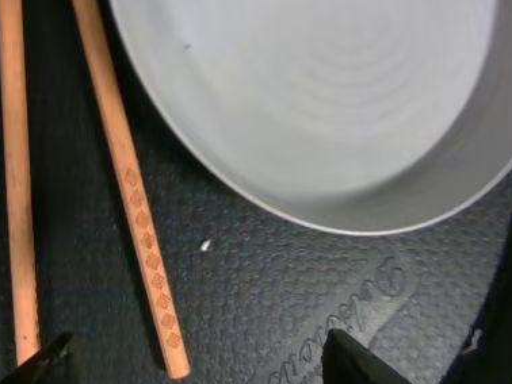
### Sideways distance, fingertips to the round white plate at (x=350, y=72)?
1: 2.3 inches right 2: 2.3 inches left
1: 2.3 inches right

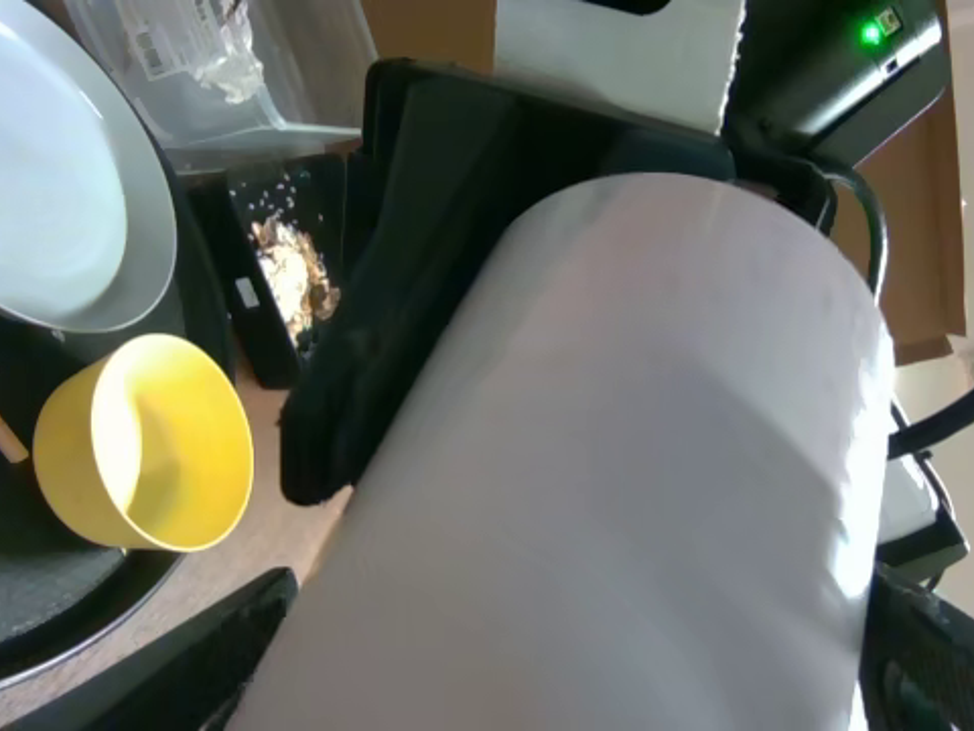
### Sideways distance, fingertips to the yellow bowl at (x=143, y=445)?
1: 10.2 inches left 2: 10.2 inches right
1: 10.2 inches left

